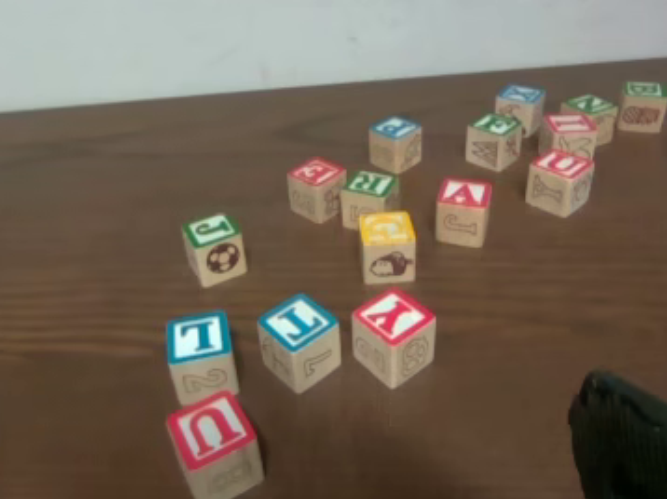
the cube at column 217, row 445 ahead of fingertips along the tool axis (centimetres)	10.2
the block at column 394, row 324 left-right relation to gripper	right
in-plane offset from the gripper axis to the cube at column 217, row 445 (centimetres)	left by 2.3, then down by 12.5
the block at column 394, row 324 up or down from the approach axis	down
